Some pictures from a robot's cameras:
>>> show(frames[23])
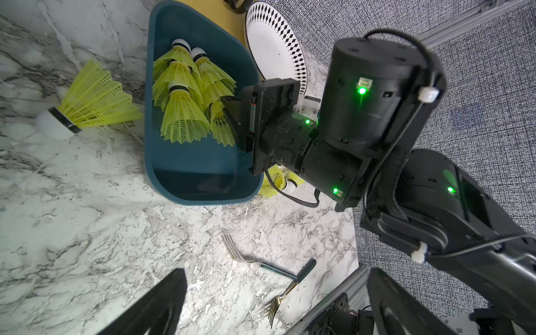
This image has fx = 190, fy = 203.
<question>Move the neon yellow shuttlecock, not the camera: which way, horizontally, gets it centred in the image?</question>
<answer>right</answer>
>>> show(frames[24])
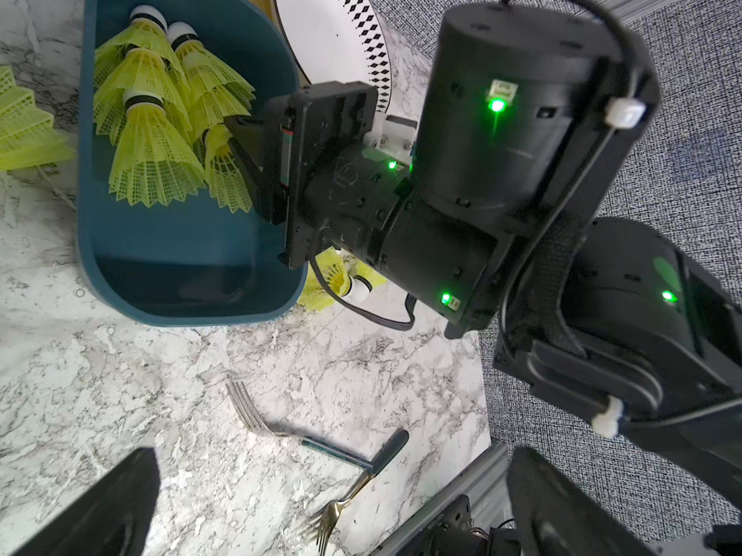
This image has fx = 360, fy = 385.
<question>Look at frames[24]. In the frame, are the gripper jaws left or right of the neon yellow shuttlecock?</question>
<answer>right</answer>
